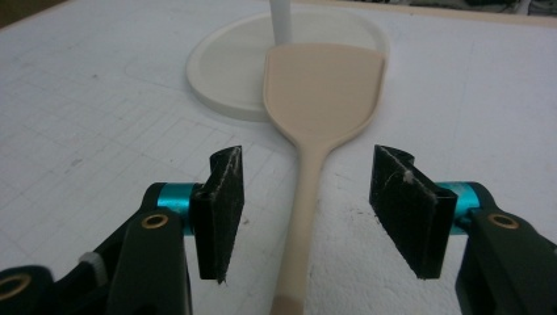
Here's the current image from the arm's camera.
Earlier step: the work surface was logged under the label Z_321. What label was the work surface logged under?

Z_321

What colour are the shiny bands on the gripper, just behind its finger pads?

Teal blue

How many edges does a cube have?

A cube has twelve edges.

What is the range offset of the point at (138,130) behind the point at (401,138), in millimeters? Roughly is fine. Number only.

42

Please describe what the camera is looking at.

A beige spatula lies on a scuffed white surface, with its handle running between two black gripper fingers. Behind it is a round white base with an upright white post. Some dark clutter shows at the top right, beyond the edge of the surface.

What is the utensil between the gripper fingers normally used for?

It is normally used for stirring, scraping or turning food while cooking.

Find the distance between the spatula near (315,131) and the point at (350,173). In millimeters, please. Roughly is fine. Number only.

42

Work out how far the spatula near (315,131) is from the camera's viewpoint. In millimeters, please. Roughly is fine. Number only.

213

